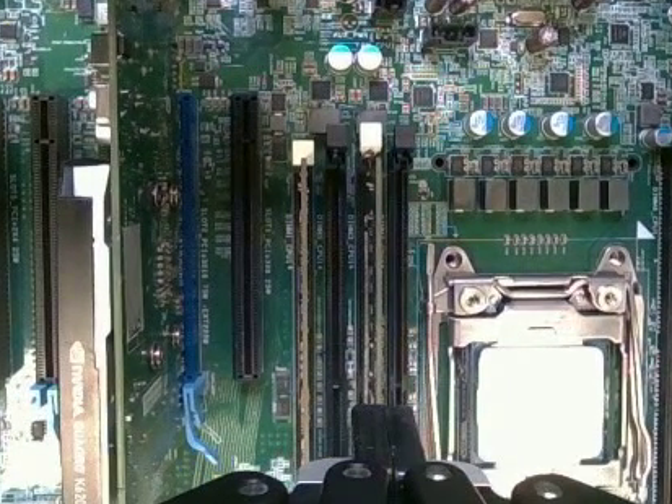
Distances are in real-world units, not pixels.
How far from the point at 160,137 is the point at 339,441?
113mm

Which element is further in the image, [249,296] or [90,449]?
[249,296]

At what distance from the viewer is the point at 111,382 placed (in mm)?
142

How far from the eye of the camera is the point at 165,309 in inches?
6.93

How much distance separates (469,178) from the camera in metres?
0.207

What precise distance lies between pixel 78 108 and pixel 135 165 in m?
0.070

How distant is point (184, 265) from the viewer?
7.83 inches

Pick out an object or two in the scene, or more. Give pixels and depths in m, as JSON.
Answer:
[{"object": "ram", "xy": [399, 303], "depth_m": 0.210}, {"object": "silver processor socket", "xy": [539, 386], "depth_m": 0.211}, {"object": "motherboard", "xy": [549, 77], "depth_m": 0.210}]

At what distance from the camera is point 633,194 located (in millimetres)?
215

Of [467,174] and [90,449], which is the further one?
[467,174]

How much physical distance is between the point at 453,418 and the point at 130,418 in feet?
0.361

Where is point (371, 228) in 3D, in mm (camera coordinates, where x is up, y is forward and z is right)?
(8, 207, 12)

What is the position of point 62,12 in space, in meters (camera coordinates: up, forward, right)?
(0.077, 0.200, -0.087)

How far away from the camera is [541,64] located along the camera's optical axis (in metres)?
0.210

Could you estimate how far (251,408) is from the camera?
8.37 inches

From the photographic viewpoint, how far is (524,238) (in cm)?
21.3

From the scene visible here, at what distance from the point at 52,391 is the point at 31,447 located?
0.030 meters
